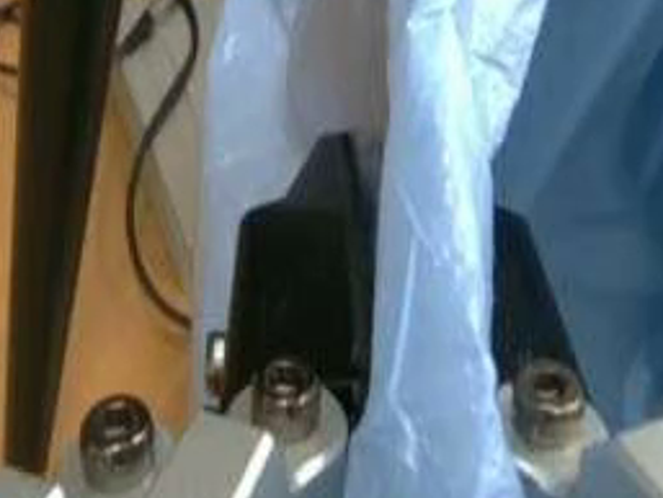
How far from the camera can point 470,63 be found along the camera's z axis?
9.5cm

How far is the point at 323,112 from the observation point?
13.2cm

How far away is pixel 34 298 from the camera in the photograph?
0.421 metres

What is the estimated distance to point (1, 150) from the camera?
2.419 ft

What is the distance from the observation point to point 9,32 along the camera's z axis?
0.812 metres

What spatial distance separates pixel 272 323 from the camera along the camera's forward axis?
0.096 metres

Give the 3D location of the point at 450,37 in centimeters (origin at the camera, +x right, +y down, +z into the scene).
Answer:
(1.3, -1.8, 9.4)

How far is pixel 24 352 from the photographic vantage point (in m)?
0.441

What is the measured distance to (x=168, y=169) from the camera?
71.9 cm

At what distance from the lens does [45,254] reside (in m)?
0.407
